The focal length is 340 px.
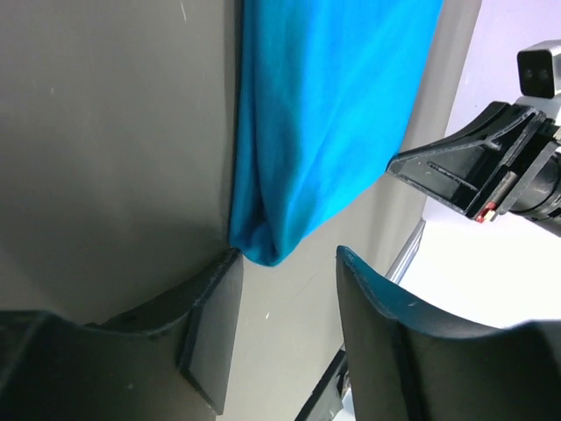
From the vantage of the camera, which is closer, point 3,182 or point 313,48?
point 3,182

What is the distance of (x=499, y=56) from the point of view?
52.3cm

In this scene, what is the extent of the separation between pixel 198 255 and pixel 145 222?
3.1 centimetres

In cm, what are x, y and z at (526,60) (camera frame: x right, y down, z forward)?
(21.2, -13.2, 29.7)

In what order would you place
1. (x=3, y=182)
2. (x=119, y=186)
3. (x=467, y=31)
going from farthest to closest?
(x=467, y=31), (x=119, y=186), (x=3, y=182)

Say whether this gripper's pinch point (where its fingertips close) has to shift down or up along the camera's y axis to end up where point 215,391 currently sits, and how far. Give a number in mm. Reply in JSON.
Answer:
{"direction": "down", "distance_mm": 35}

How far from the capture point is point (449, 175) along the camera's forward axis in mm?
301

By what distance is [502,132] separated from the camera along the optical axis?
277mm

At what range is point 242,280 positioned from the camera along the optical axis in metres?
0.152

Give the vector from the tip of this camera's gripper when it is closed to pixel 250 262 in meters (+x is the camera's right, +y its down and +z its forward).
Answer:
(-0.018, 0.006, 0.016)

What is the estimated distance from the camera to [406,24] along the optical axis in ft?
0.583

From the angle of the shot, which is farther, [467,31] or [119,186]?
[467,31]

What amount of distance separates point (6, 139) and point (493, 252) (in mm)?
769

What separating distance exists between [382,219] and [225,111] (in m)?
0.295

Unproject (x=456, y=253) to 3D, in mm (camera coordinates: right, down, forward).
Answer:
(362, 90, 719)

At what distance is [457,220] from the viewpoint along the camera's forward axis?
0.685 metres

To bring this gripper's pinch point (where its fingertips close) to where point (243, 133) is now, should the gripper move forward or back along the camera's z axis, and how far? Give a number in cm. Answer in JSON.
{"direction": "back", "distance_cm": 2.7}

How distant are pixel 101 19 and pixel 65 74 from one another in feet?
0.048

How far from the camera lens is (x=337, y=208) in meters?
0.179

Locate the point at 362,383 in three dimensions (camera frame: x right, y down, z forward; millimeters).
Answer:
(22, 49, 97)

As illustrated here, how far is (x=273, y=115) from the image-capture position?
115 millimetres

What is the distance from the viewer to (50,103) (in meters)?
0.072

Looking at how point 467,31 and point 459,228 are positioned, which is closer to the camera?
point 467,31

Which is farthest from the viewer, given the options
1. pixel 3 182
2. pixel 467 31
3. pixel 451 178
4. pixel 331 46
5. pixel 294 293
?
pixel 467 31

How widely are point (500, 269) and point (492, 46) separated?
1.370 ft

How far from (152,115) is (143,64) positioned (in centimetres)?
1.3

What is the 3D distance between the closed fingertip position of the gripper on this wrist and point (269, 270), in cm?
3.9
